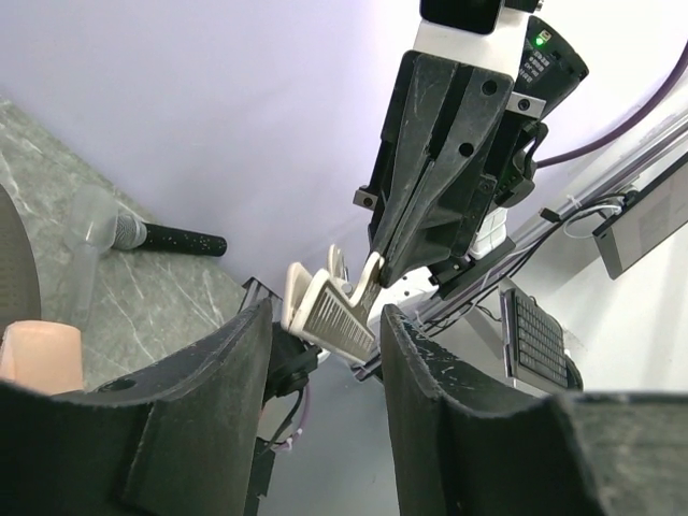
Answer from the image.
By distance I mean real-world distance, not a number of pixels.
The spot at [399, 259] and the spot at [211, 352] sit about one hundred eleven millimetres from each other.
The spot at [356, 259] lies at a distance from the spot at [94, 96] of about five hundred thirty-three millimetres.
In the real scene, the spot at [646, 366] and the spot at [602, 54] are separated by seven hundred thirty-eight millimetres, point to point.
Of the spot at [399, 259] and the spot at [356, 259], the lower depth value goes to the spot at [399, 259].
The spot at [646, 366] has a depth from the camera of nine hundred eighty-four millimetres.
From the viewpoint of this photo, the spot at [602, 54] is six hundred thirty-five millimetres away.
In this image, the depth of the spot at [120, 466] is roughly fifty-five millimetres.
